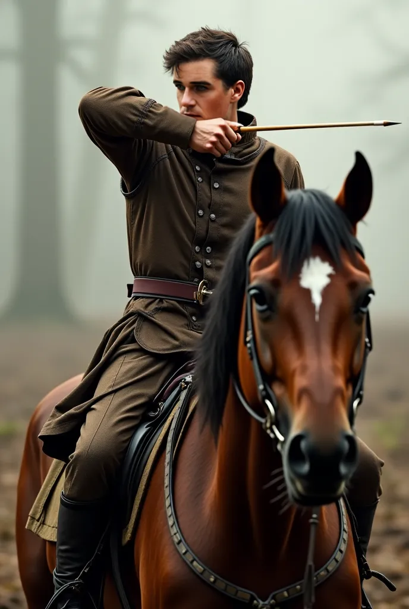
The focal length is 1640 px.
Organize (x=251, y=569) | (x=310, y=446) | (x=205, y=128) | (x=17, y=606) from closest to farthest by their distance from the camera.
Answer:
(x=310, y=446) < (x=251, y=569) < (x=205, y=128) < (x=17, y=606)

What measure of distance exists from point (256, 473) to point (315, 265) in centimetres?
96

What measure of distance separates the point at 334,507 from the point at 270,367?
4.97 ft

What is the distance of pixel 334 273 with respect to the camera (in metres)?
4.19

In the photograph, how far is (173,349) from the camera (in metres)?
6.48

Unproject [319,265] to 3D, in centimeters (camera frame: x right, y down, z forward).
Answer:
(29, -10, 420)

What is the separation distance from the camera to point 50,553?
25.1 feet

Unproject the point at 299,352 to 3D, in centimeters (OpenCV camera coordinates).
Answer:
(23, 12, 406)

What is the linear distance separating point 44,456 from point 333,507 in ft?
9.63

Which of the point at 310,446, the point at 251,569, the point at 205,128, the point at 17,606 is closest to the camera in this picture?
the point at 310,446

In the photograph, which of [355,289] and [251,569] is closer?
[355,289]

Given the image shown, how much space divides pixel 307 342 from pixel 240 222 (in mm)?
3011

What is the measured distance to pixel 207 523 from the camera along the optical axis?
5.23 m

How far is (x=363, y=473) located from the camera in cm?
615

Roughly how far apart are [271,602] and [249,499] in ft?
1.05

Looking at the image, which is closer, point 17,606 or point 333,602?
point 333,602

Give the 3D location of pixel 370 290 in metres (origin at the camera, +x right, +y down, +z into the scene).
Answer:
(0.43, -0.04, 4.28)

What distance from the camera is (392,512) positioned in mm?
17531

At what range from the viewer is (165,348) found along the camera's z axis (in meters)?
6.48

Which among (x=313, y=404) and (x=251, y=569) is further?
(x=251, y=569)

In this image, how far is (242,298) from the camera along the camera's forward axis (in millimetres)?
4805

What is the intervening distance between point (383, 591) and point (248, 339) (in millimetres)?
8697

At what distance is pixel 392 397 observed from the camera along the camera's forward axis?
2569 centimetres
